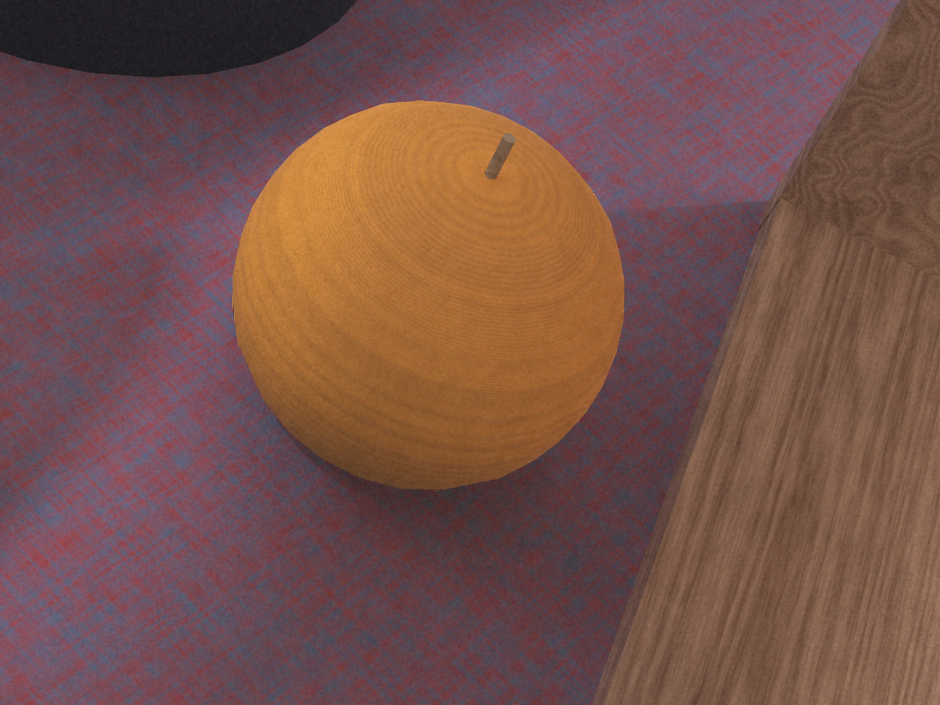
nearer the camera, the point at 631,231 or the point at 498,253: The point at 498,253
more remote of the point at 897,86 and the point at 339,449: The point at 897,86
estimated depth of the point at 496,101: 21 in
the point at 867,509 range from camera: 19 in
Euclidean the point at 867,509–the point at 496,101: 6 in
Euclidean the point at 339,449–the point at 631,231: 5 in
